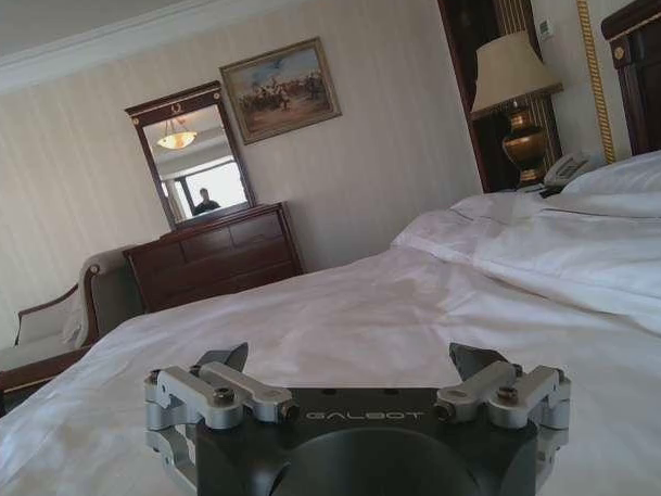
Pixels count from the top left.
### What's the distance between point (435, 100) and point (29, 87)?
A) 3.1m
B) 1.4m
A) 3.1m

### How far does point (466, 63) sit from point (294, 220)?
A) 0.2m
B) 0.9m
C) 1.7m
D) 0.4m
C) 1.7m

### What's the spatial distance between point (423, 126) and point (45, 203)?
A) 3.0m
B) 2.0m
A) 3.0m

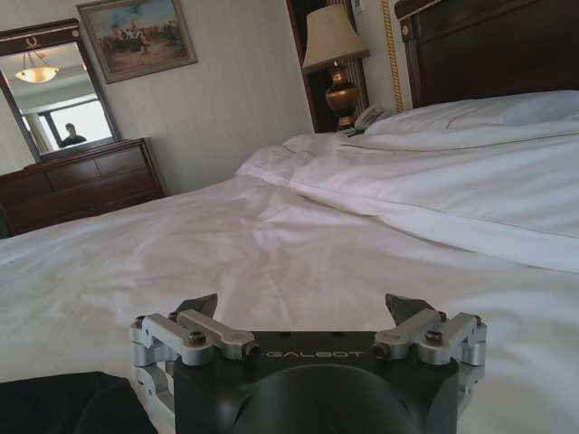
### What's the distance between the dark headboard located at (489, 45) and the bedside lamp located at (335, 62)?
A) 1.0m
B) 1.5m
A) 1.0m

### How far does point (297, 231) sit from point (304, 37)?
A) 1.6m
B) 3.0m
B) 3.0m

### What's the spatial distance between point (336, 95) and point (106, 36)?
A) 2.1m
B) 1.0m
A) 2.1m

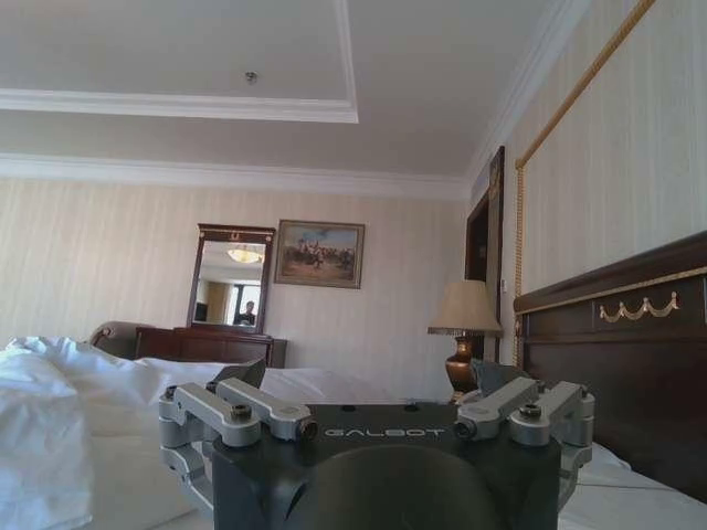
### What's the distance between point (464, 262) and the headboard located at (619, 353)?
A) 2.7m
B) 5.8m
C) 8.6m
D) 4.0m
A) 2.7m

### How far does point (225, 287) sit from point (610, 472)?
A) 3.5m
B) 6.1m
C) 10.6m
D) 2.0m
A) 3.5m

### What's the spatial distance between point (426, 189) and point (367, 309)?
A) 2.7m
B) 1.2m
B) 1.2m

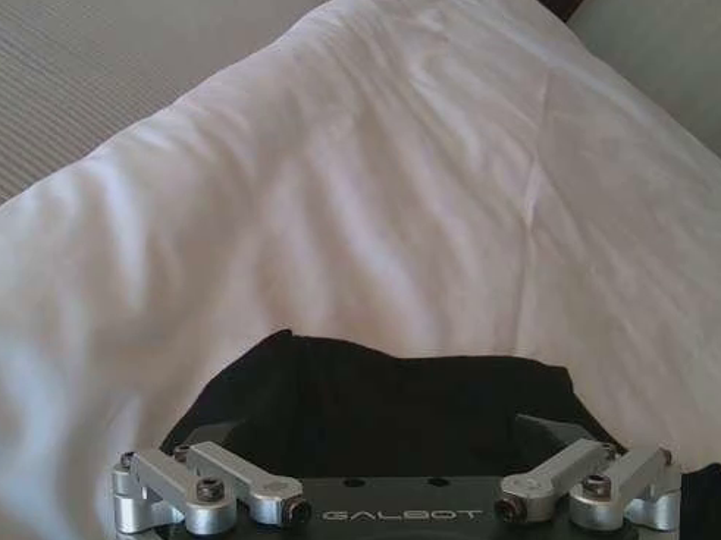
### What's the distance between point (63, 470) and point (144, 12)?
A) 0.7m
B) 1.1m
A) 0.7m

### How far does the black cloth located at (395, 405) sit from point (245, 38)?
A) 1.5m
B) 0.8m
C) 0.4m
B) 0.8m

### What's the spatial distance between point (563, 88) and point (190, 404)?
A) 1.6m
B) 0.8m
B) 0.8m

